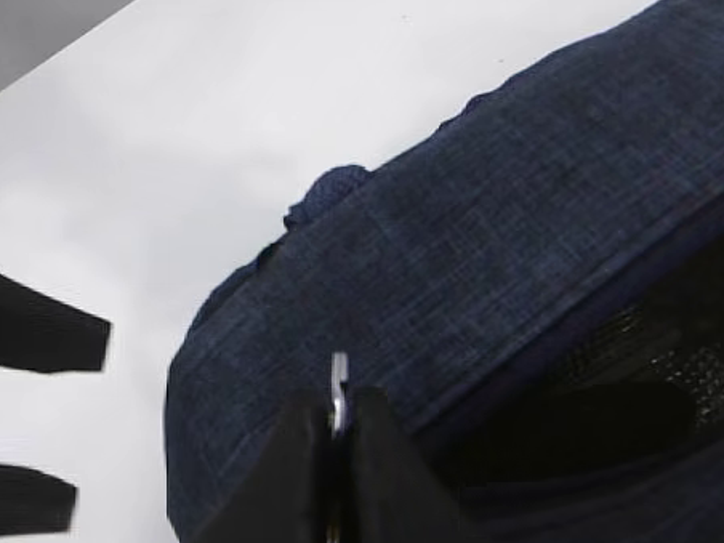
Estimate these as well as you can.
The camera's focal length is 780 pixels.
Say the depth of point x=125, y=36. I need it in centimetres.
Approximately 67.8 centimetres.
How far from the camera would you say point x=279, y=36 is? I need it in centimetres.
Roughly 61.2 centimetres.
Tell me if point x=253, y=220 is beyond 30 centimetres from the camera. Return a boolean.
True
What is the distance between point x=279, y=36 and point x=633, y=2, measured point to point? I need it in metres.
Straight line: 0.257 metres.
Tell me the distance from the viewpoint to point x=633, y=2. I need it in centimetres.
I'd estimate 52.2 centimetres.
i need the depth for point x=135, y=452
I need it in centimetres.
39.5 centimetres or so.
